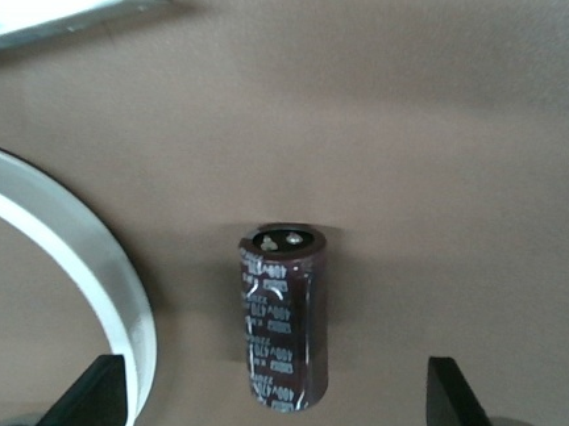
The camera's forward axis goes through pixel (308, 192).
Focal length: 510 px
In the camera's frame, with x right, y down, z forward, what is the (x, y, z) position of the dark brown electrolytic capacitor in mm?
(-8, 21, 165)
